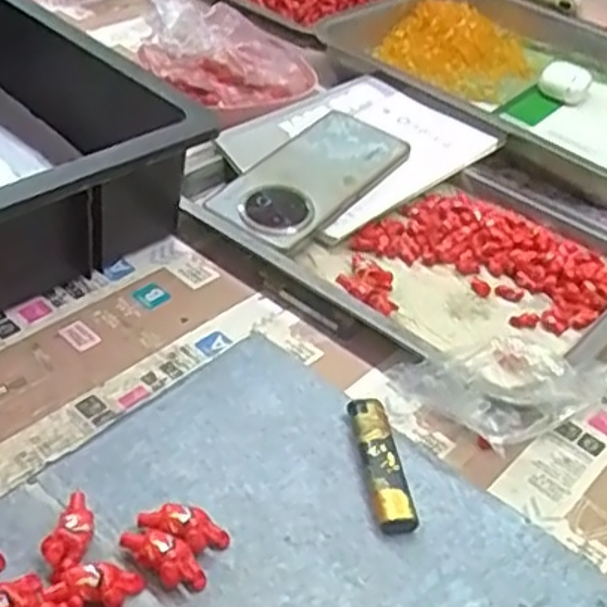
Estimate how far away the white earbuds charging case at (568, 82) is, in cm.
77.0
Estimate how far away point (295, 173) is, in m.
0.604
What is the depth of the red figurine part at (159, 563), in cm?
37.6
